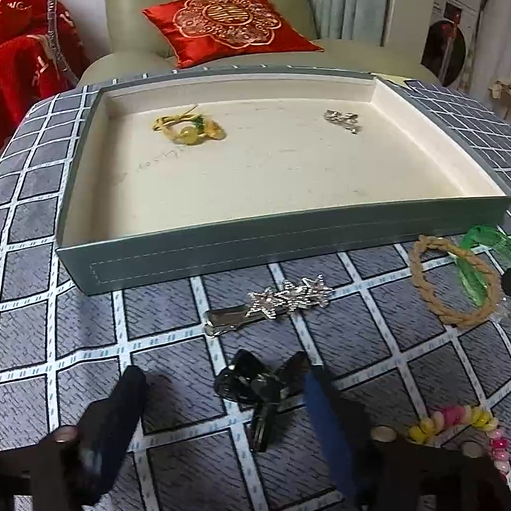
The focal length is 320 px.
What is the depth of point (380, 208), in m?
0.138
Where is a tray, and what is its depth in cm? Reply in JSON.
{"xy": [152, 209], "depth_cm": 18.0}
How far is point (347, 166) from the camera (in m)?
0.205
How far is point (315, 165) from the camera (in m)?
0.205
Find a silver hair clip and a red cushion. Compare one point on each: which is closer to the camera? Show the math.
Silver hair clip: pixel (311, 293), depth ≈ 14.5 cm
Red cushion: pixel (239, 22), depth ≈ 66.0 cm
Comparison: 14.5 < 66.0
Closer: silver hair clip
